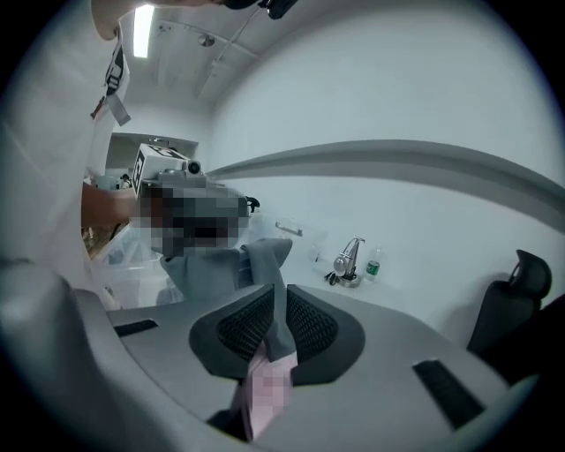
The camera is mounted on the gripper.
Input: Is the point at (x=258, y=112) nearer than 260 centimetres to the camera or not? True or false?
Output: true
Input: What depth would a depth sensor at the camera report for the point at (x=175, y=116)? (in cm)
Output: 181.2 centimetres
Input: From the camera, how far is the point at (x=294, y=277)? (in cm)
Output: 67.8 centimetres
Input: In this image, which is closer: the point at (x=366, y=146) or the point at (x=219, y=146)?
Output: the point at (x=366, y=146)
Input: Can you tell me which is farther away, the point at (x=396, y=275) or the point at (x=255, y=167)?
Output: the point at (x=255, y=167)
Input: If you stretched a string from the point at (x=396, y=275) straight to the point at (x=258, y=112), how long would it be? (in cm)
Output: 171.6 centimetres
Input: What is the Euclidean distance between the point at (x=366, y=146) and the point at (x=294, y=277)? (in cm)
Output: 79.7 centimetres
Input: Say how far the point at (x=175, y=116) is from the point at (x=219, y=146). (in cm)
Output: 140.6 centimetres
